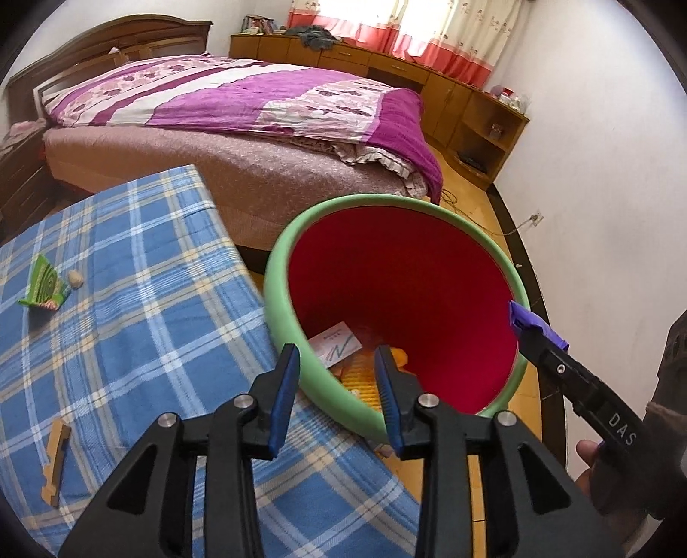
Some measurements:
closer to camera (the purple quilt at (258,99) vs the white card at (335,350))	the white card
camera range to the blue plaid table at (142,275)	18 cm
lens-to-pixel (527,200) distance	135 cm
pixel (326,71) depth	145 cm
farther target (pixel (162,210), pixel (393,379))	pixel (162,210)
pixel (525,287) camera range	121 cm
